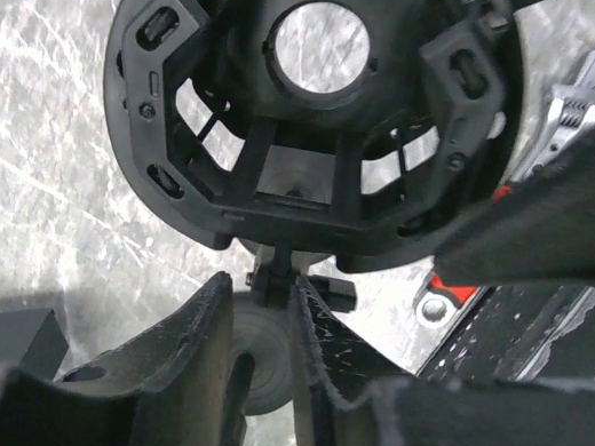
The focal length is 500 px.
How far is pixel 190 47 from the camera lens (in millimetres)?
127

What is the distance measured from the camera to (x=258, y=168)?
0.466ft

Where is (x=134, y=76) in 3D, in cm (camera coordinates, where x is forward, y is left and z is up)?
(11.8, 4.0, 3.6)

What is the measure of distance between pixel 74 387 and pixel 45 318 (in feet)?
1.201

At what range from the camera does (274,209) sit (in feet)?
0.433

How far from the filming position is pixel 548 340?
0.420 meters

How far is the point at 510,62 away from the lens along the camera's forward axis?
0.402ft

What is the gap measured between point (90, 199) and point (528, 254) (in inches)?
14.95

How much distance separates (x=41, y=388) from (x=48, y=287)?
0.437 metres

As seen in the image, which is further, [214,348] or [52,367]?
[52,367]

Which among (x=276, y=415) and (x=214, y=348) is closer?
(x=214, y=348)

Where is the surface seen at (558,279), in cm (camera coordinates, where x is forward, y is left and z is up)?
(10.7, -5.6, -1.2)

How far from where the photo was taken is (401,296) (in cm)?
42.0

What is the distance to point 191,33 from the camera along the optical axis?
0.117 meters

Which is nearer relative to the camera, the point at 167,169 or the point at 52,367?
the point at 167,169

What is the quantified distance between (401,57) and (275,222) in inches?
2.41

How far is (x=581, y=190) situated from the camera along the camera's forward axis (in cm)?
8.4
